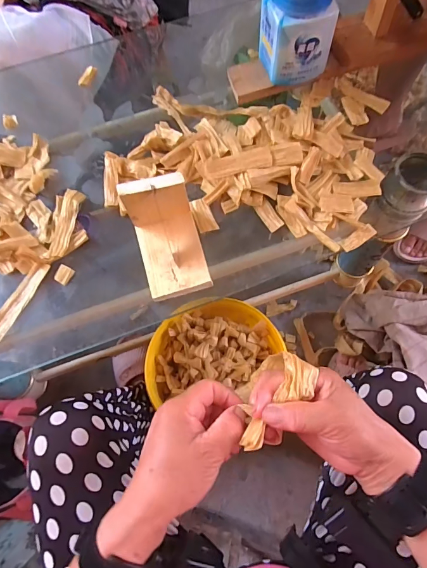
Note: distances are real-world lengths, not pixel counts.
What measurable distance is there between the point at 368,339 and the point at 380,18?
0.590 meters

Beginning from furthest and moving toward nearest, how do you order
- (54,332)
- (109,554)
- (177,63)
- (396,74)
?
(177,63) → (396,74) → (54,332) → (109,554)

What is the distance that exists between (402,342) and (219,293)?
1.516ft

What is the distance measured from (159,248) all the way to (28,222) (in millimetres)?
193

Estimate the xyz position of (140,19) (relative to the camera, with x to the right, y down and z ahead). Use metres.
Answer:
(-0.151, -0.556, 0.796)

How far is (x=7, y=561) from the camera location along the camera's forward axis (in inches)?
23.18

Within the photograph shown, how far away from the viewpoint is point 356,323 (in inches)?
32.77

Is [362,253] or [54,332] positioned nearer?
[54,332]

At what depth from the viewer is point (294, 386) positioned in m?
0.287

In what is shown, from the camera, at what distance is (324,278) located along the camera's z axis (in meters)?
0.823

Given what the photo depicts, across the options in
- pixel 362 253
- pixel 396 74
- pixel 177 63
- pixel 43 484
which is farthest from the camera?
pixel 177 63

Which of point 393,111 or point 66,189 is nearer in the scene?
point 66,189

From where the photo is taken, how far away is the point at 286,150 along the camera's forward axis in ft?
1.629

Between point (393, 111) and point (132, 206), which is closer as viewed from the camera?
point (132, 206)

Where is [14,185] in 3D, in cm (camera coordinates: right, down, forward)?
(-27.6, -13.6, 52.3)

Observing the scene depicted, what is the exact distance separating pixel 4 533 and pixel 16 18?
0.922m

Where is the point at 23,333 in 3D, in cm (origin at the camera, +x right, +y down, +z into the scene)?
(-23.5, 6.2, 45.6)

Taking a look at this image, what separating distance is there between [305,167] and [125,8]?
57.0 centimetres

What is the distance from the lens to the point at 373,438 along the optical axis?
0.271 metres

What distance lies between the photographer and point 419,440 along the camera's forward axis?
35.8 cm

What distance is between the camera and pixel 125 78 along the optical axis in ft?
2.795

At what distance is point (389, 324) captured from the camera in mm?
773

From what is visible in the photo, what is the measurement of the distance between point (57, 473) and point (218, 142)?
1.496 ft
